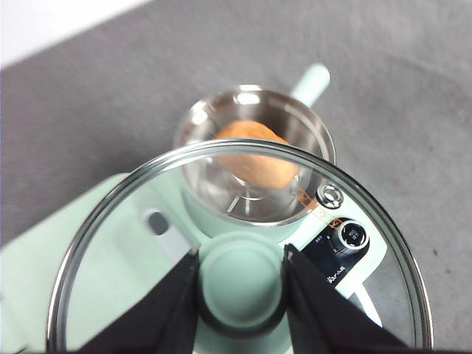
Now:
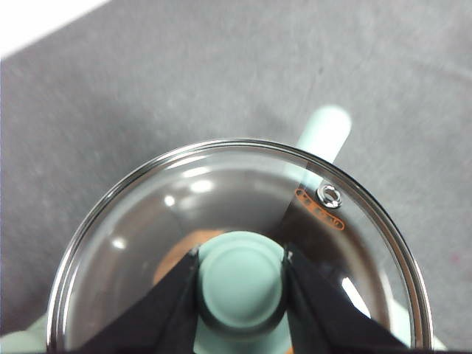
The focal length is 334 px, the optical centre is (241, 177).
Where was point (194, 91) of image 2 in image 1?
[226, 61]
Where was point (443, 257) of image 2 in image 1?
[388, 180]
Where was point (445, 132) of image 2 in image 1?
[402, 103]
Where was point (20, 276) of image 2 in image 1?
[108, 164]
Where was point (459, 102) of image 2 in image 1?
[416, 84]
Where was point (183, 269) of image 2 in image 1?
on the gripper
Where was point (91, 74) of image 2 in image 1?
[153, 42]
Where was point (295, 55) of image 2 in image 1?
[300, 42]
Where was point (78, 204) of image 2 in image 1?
[146, 126]
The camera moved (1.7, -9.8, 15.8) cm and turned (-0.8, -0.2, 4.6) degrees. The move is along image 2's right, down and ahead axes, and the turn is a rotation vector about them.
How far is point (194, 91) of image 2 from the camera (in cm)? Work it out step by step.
In image 1: (226, 61)
Lens distortion: small
Corrected for the turn = (226, 61) rotated by (0.8, 0.2, -4.6) degrees = (218, 57)
Disparity in y = 57 - 91 = -34 px
Pixels from centre = 57 - 177 = -120 px
Depth = (focal length * move down - pixels from centre * move ahead) / disparity = (334 * (-9.8) - (-120) * 15.8) / (-34) = (-3273.2 - (-1896)) / (-34) = -1377.2 / (-34) = 40.5 cm
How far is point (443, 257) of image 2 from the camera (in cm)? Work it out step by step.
In image 1: (388, 180)
Lens distortion: small
Corrected for the turn = (388, 180) rotated by (0.8, 0.2, -4.6) degrees = (389, 163)
Disparity in y = 163 - 257 = -94 px
Pixels from centre = 163 - 177 = -14 px
Depth = (focal length * move down - pixels from centre * move ahead) / disparity = (334 * (-9.8) - (-14) * 15.8) / (-94) = (-3273.2 - (-221.2)) / (-94) = -3052 / (-94) = 32.5 cm
